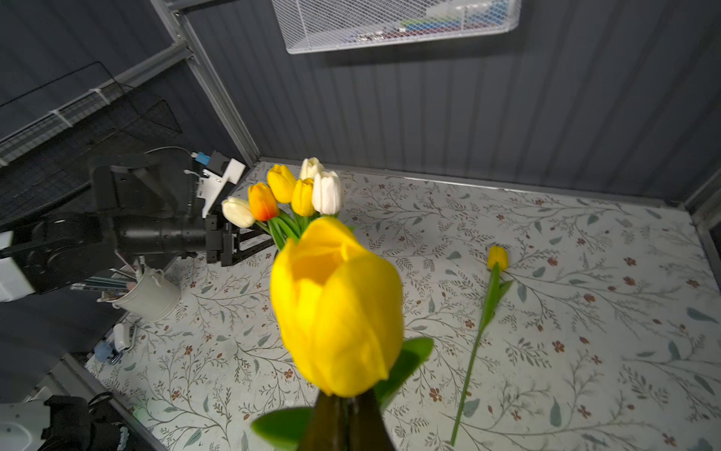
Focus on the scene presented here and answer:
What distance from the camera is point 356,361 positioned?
6.5 cm

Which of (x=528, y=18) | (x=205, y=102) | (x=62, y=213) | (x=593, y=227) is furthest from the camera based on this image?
(x=205, y=102)

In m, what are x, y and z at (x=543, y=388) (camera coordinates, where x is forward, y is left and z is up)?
(0.372, -0.287, -0.230)

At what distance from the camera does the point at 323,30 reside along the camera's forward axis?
46.5 cm

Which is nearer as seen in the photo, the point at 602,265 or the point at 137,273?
the point at 602,265

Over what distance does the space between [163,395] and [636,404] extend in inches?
30.64

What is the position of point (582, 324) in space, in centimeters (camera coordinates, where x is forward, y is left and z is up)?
(39.9, -36.9, -15.2)

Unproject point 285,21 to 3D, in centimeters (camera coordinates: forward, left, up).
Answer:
(48.0, 12.1, 35.2)

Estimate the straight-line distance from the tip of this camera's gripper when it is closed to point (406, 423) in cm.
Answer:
38.2

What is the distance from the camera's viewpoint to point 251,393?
18.28 inches

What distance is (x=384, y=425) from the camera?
0.061 m

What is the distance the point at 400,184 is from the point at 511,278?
1.091 ft

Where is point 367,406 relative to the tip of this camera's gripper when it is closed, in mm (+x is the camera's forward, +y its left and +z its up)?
(-28, -4, 5)

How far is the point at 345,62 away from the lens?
58.9cm

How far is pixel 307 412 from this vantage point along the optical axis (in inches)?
3.82

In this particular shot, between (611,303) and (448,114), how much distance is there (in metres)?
0.433

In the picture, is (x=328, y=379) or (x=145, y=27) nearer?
(x=328, y=379)

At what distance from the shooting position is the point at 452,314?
0.459m

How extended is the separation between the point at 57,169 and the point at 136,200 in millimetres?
446

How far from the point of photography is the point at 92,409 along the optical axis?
50.8 centimetres

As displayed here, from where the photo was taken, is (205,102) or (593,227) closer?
(593,227)

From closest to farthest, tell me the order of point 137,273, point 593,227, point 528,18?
point 528,18, point 593,227, point 137,273

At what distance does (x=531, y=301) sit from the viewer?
44.0 cm

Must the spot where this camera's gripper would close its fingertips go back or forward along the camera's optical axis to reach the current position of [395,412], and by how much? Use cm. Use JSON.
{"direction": "forward", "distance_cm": 30.0}

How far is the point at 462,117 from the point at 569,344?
0.437 meters

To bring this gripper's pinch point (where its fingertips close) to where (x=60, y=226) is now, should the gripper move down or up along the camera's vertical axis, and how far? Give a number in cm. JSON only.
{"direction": "up", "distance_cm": 4.5}

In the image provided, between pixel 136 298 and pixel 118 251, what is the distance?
31.2cm
